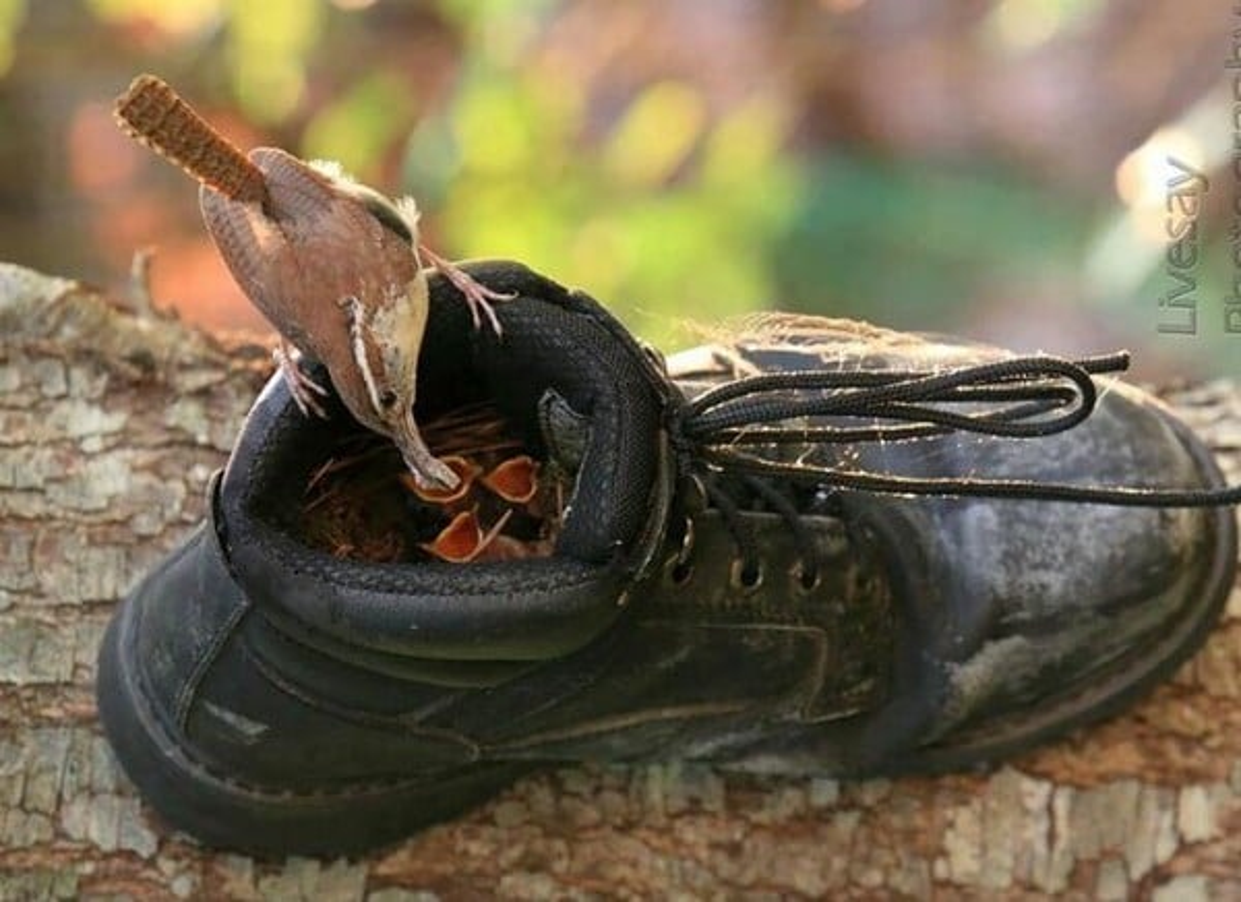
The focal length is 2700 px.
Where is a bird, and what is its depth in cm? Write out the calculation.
Position in the image: (317, 265)
Edge pixels: (147, 75), (453, 485)
Span in pixels = √((453 − 147)² + (485 − 75)²) = 512 px
True span ≈ 12.3 cm
Distance = focal length × true span / span in pixels = 2700 × 12.3 / 512 = 64.9 cm
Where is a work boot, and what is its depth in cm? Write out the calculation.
Position in the image: (660, 569)
Edge pixels: (106, 652), (1231, 495)
Span in pixels = √((1231 − 106)² + (652 − 495)²) = 1136 px
True span ≈ 29.5 cm
Distance = focal length × true span / span in pixels = 2700 × 29.5 / 1136 = 70.1 cm
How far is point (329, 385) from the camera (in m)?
0.655
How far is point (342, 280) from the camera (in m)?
0.647
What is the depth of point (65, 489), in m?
0.777
